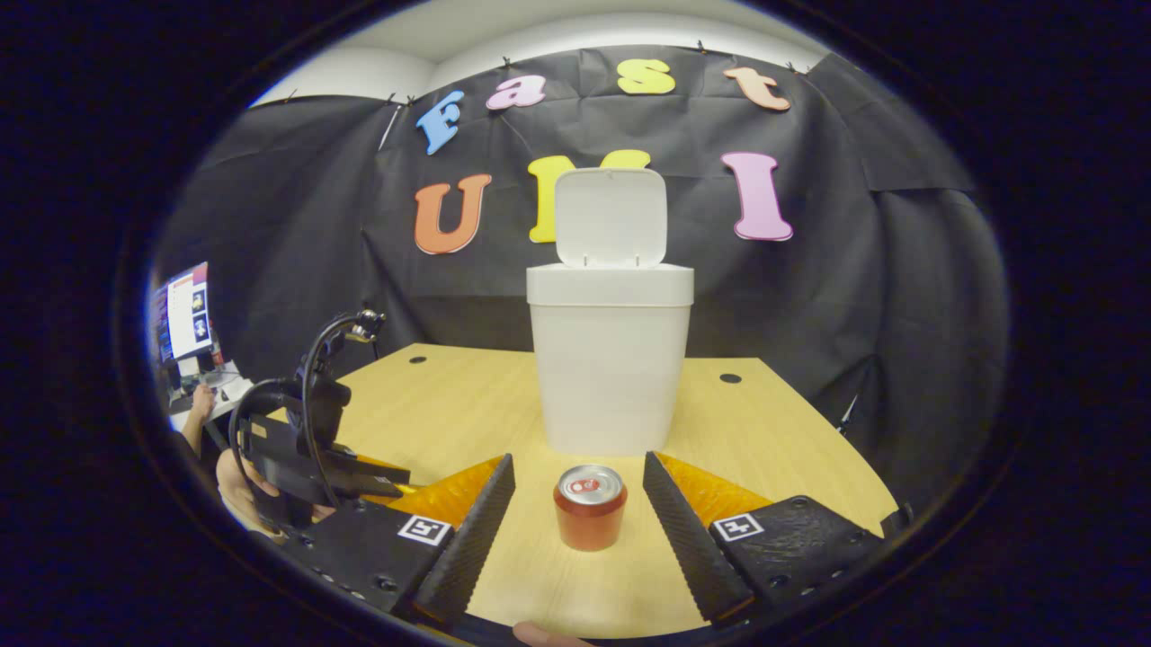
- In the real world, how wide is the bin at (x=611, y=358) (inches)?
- Around 7.2 in.
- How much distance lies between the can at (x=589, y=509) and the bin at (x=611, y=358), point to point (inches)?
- Around 7.7 in.
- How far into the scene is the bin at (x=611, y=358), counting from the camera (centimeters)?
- Around 33.5 cm.
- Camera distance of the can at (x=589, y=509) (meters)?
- Around 0.186 m.
